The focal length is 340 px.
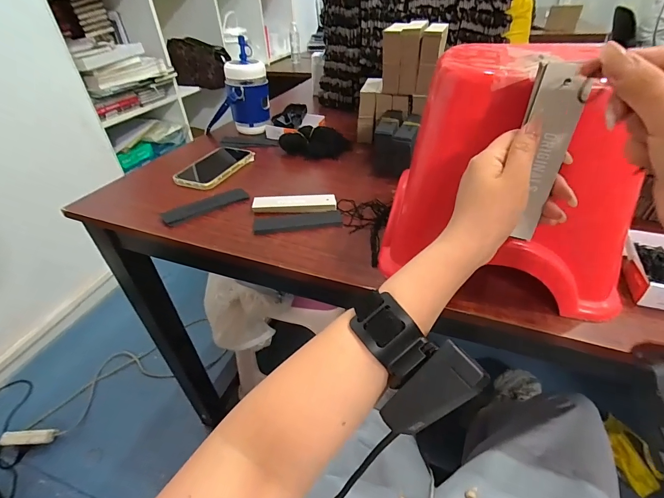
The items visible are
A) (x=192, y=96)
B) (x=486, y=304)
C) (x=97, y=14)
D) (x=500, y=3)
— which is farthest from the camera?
(x=192, y=96)

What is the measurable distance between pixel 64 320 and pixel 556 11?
107.45 inches

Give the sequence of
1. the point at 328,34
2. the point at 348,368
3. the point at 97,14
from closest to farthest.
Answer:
1. the point at 348,368
2. the point at 328,34
3. the point at 97,14

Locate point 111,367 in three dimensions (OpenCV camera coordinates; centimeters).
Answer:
(-71.7, 38.5, 113.0)

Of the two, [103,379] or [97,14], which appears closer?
[103,379]

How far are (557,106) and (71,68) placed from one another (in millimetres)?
1520

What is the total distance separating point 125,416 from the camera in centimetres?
108.4

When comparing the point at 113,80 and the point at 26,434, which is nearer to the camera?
the point at 26,434

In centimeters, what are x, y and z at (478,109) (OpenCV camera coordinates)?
(13.2, -12.5, 30.9)

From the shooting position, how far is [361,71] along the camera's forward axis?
0.883 metres

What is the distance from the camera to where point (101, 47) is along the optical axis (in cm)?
138.9

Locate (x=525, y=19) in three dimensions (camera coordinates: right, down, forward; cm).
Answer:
(75.5, -89.4, 134.2)

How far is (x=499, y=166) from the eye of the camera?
0.250m

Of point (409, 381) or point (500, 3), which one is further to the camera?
point (500, 3)

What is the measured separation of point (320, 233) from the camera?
495 mm

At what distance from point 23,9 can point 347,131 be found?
100.5 cm

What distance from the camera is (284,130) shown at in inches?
29.63

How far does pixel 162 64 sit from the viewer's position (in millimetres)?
1591

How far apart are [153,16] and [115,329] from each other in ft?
4.467

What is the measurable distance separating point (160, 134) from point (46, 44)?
618 mm

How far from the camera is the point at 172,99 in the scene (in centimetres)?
172.0

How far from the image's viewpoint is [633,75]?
18.2 cm

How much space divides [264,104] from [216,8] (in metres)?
1.569
